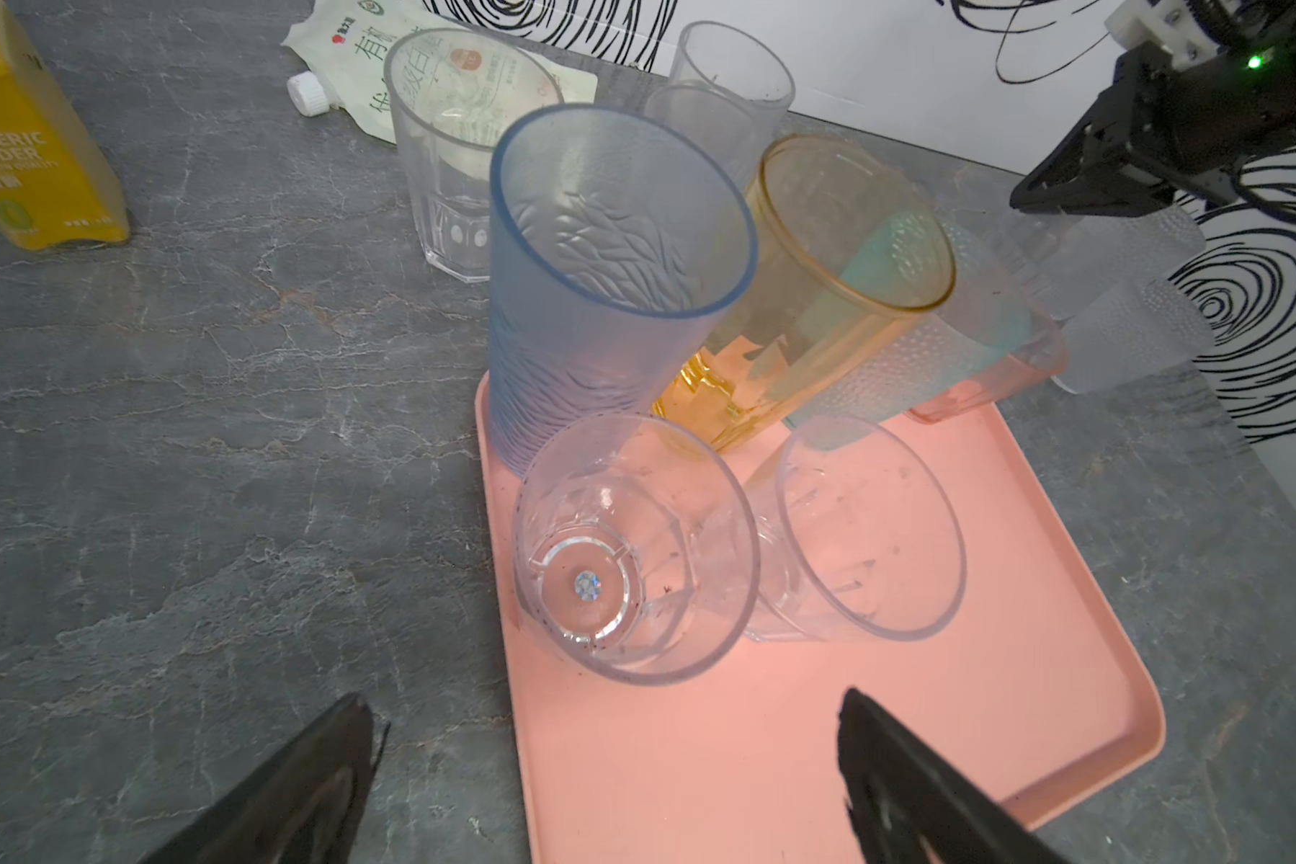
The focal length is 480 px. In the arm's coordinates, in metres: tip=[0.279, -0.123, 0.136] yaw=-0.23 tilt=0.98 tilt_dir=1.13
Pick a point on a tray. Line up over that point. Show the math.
Tray: pixel (695, 769)
Spot straight below the gripper: (515, 715)
Error right in the image ≈ 0.082 m
Error up in the image ≈ -0.021 m
Image right, in the arm's axes = (cos(yaw), sin(yaw)) = (cos(-0.23), sin(-0.23)) = (0.974, -0.228)
Image up, in the arm's axes = (-sin(yaw), cos(yaw)) = (0.228, 0.974)
Move = error right · image right + error up · image up = 0.082 · (0.974, -0.228) + (-0.021) · (0.228, 0.974) = (0.075, -0.039) m
Goal = tip + move = (0.279, -0.123) + (0.075, -0.039) = (0.354, -0.162) m
Distance to move = √(0.075² + (-0.039)²) = 0.085 m
Lined up already (within 0.02 m)? 0.085 ≥ 0.02, so no
